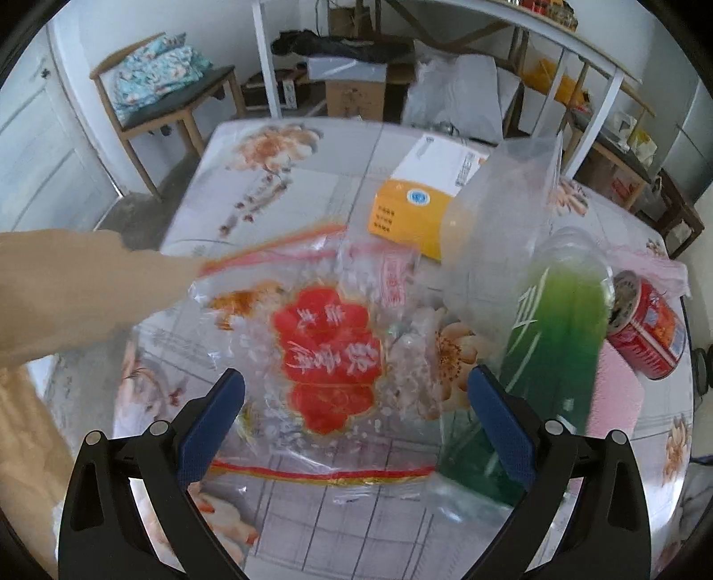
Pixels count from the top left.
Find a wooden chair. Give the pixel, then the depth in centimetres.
(174, 98), 58.8 cm
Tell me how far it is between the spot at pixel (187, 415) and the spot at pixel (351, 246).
approx. 14.9 cm
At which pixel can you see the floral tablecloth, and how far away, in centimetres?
(276, 178), 22.8 cm
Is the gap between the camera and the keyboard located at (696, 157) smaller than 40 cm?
I can't see the keyboard here.
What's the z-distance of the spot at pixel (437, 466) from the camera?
approx. 12.7 cm
